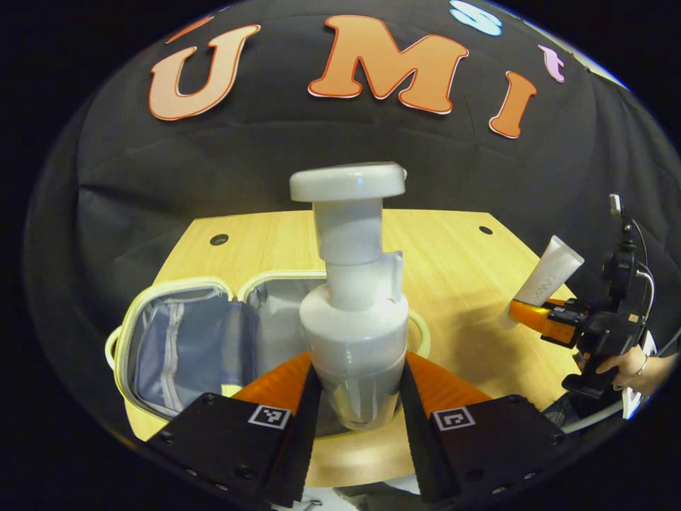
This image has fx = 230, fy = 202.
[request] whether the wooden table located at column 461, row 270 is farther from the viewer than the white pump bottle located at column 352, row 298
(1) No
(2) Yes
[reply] (2) Yes
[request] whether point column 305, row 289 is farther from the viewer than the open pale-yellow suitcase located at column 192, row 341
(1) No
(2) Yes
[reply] (2) Yes
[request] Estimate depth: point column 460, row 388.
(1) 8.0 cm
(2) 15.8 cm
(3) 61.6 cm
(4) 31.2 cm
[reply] (1) 8.0 cm
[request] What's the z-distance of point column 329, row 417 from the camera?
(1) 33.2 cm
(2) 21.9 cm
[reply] (2) 21.9 cm
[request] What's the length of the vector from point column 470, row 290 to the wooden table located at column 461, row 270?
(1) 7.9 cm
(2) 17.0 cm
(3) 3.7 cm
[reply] (1) 7.9 cm
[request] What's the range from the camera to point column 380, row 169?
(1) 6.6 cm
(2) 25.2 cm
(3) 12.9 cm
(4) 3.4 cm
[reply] (1) 6.6 cm
